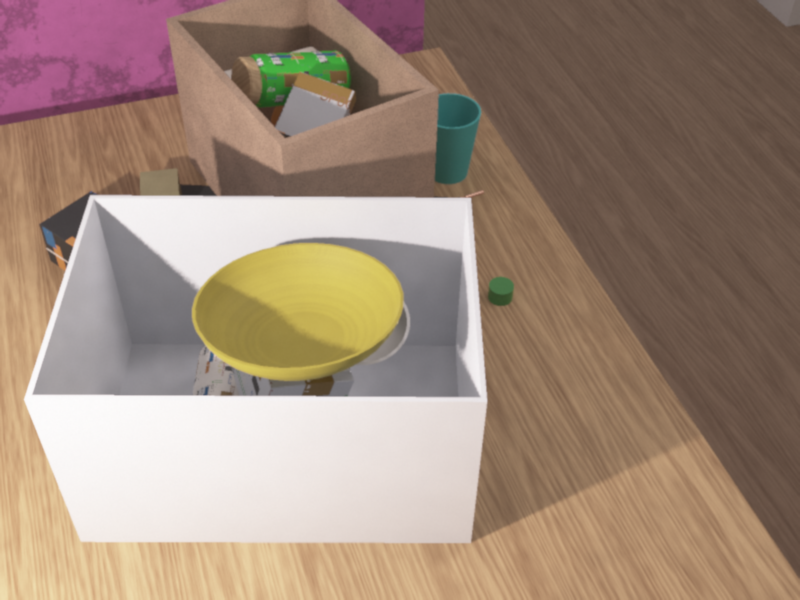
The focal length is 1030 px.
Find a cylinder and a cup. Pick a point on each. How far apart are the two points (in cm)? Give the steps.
Cylinder: pixel (500, 291), depth ≈ 122.0 cm
Cup: pixel (455, 138), depth ≈ 132.4 cm
Gap in the image plane ≈ 20.4 cm
Depth gap = 132.4 - 122.0 = 10.4 cm
Distance = √(gap in the image plane² + depth gap²) = √(20.4² + 10.4²) = 22.9 cm
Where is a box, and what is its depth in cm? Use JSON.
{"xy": [313, 105], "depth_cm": 120.4}
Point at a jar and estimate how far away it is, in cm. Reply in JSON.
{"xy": [283, 72], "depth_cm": 122.6}
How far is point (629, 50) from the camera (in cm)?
309.7
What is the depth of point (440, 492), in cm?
94.3
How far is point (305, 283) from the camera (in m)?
1.034
